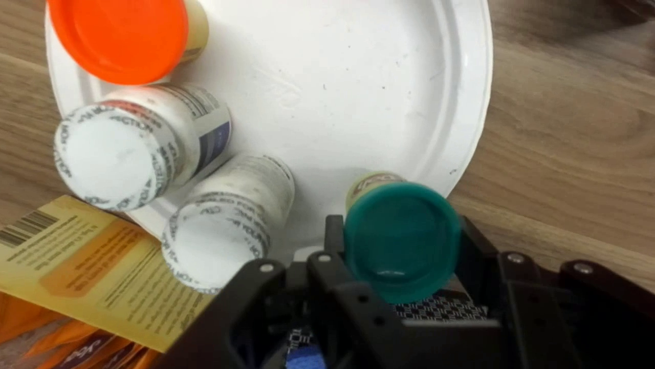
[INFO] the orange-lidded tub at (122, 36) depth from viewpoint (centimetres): 14.7
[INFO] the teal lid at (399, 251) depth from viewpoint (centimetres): 15.7
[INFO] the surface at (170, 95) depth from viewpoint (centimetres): 15.8
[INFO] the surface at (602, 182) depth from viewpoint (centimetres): 22.1
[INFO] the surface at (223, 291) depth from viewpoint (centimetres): 10.5
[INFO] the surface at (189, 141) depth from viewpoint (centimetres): 15.2
